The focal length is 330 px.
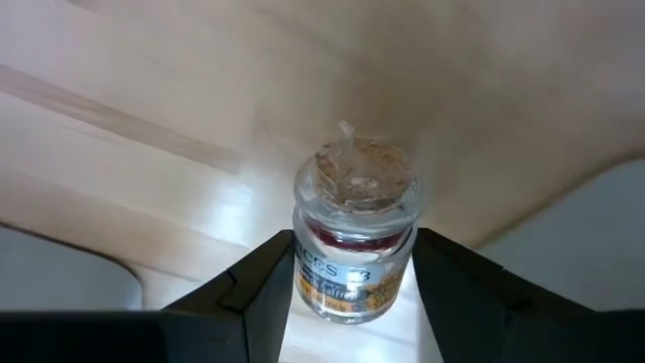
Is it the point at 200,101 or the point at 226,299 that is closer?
the point at 226,299

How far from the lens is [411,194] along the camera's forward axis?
9.1 centimetres

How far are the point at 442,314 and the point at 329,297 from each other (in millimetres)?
33

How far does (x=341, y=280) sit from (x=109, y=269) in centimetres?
14.0

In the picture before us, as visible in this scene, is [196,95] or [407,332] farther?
[407,332]

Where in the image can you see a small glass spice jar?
[354,237]

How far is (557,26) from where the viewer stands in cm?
7.5

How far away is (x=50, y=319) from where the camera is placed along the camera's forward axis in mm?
35

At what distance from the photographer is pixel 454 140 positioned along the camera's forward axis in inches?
3.86

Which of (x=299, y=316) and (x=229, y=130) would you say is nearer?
(x=229, y=130)

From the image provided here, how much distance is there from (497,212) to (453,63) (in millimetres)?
59

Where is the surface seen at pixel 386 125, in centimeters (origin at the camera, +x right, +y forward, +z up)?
(1.8, 9.7, 1.7)

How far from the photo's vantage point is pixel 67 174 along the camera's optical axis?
12.5 centimetres

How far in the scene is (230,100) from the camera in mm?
97

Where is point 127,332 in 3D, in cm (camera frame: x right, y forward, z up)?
(-2.2, 3.6, -1.6)

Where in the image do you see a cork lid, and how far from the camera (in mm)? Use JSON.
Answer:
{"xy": [355, 177], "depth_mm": 92}

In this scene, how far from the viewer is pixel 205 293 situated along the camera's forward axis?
0.209 feet

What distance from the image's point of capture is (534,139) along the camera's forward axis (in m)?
0.095
